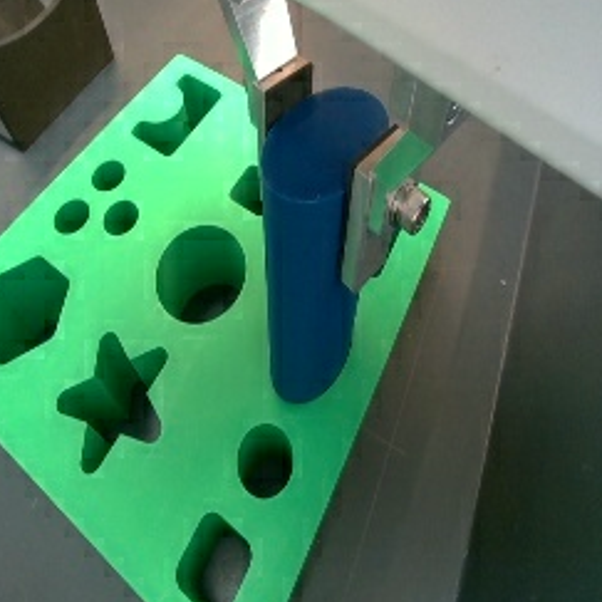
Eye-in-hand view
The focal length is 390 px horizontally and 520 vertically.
In this image, the depth of the surface at (251, 585) is roughly 16.3 centimetres.
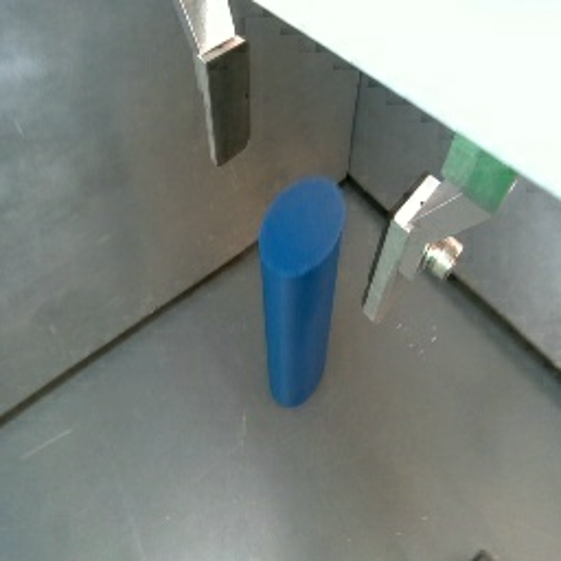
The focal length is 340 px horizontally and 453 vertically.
In this image, the depth of the surface at (288, 321) is roughly 16.4 centimetres.
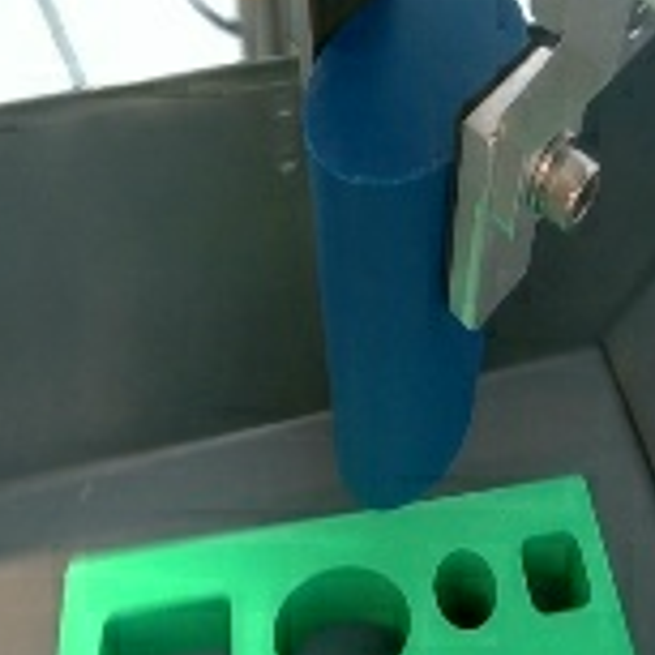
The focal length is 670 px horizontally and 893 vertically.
In this image, the depth of the surface at (301, 473) is roughly 36.2 centimetres.
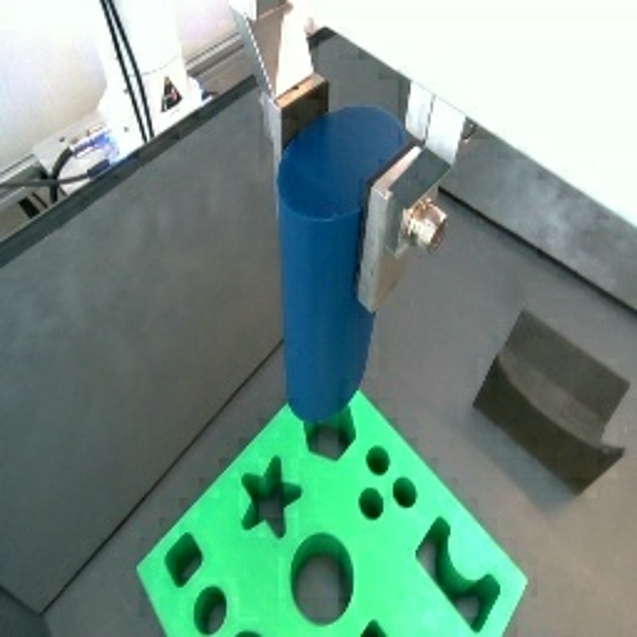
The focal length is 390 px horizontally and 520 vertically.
In this image, the depth of the surface at (342, 436) is roughly 42.5 centimetres.
